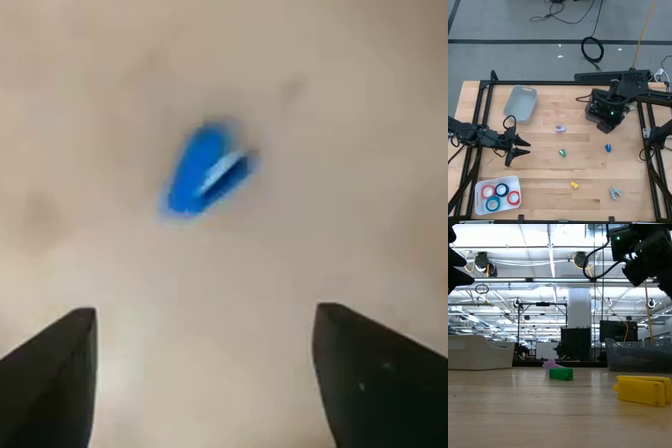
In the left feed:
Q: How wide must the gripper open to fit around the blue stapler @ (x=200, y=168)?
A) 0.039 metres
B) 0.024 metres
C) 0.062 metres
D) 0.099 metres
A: B
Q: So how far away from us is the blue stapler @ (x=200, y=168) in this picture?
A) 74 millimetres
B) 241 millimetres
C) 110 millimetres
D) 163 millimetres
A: B
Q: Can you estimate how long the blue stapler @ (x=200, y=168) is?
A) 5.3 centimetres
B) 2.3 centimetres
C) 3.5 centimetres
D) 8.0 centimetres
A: C
